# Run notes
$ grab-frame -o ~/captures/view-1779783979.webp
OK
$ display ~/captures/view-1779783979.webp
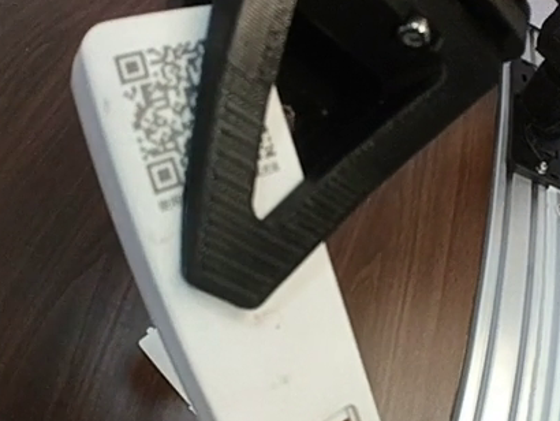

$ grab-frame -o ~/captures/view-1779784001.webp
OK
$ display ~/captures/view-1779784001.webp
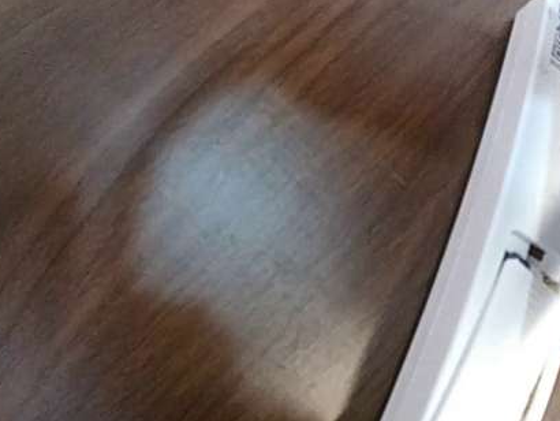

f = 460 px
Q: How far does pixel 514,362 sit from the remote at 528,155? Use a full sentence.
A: The straight-line distance between the remote at 528,155 and pixel 514,362 is 51 mm.
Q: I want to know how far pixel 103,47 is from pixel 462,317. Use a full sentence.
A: A string stretched from pixel 103,47 to pixel 462,317 would measure 109 mm.
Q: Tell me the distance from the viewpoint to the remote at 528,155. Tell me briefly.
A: The remote at 528,155 sits 104 mm from the camera.
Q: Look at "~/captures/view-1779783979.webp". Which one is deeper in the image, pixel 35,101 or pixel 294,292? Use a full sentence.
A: Ranking pixel 294,292 and pixel 35,101 by depth, the farther comes out as pixel 35,101.
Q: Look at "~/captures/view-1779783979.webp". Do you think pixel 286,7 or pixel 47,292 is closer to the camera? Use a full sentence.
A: Between pixel 286,7 and pixel 47,292, the one that comes first in depth is pixel 286,7.
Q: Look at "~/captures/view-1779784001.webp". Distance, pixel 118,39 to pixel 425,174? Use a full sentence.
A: Taking depth into account, pixel 118,39 and pixel 425,174 are 88 mm apart.
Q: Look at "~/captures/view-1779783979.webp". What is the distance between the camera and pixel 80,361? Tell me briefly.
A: The camera's distance to pixel 80,361 comes out to 273 mm.
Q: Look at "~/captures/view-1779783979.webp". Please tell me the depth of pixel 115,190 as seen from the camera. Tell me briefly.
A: In camera coordinates, pixel 115,190 has a depth of 75 mm.
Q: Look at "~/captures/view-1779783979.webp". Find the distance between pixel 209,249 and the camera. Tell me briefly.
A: Measured from the camera, pixel 209,249 is 74 mm away.
